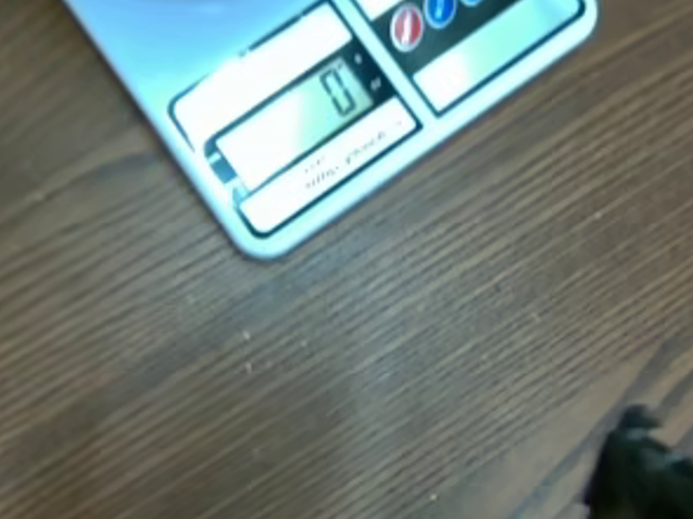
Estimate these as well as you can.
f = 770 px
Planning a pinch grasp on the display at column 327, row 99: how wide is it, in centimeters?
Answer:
About 2.0 centimeters.
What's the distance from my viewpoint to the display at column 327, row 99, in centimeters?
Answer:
About 25.6 centimeters.
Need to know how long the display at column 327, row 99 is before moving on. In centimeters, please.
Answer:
About 5.2 centimeters.
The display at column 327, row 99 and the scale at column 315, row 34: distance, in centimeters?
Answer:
About 2.3 centimeters.
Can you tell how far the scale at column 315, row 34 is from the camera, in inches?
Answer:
About 10.1 inches.
